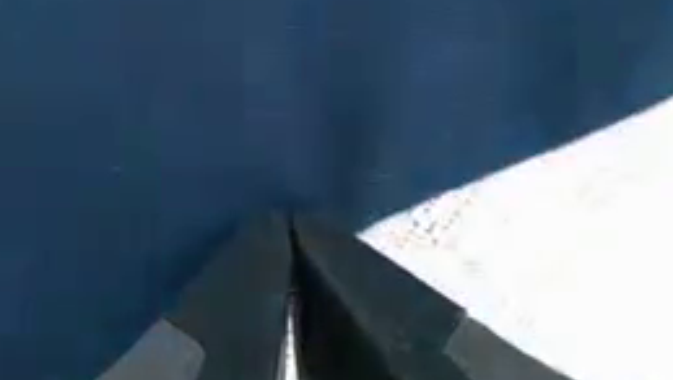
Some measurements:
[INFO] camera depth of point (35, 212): 9.6 cm.
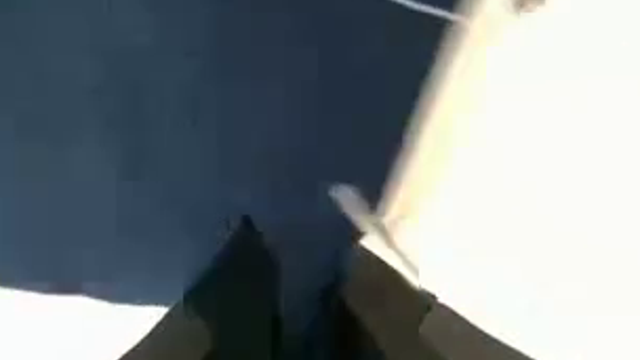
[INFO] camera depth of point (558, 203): 18.1 cm.
